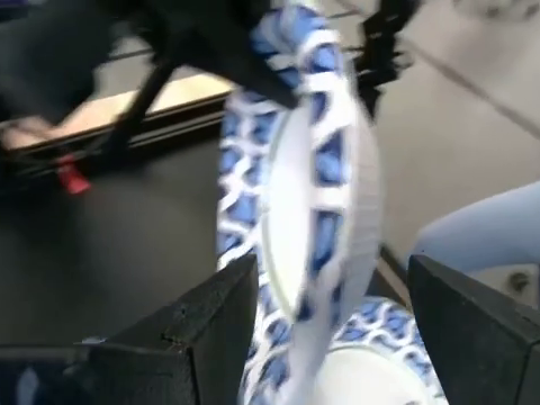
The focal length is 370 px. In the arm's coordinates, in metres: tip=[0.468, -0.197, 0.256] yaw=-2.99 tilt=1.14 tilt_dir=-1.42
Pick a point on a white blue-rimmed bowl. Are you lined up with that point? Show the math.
White blue-rimmed bowl: pixel (299, 206)
Going straight down, the gripper lands at: (328, 312)
Offset right in the image ≈ -0.011 m
Offset up in the image ≈ 0.089 m
Image right, in the arm's axes = (cos(yaw), sin(yaw)) = (cos(-2.99), sin(-2.99)) = (-0.989, -0.151)
Image up, in the arm's axes = (-sin(yaw), cos(yaw)) = (0.151, -0.989)
Move = offset right × image right + offset up × image up = -0.011 × (-0.989, -0.151) + 0.089 × (0.151, -0.989) = (0.024, -0.086) m
New position = tip + move = (0.468, -0.197) + (0.024, -0.086) = (0.492, -0.283) m
Length of the move = √(0.024² + (-0.086)²) = 0.089 m
Lined up (within 0.02 m)? 0.089 ≥ 0.02, so no
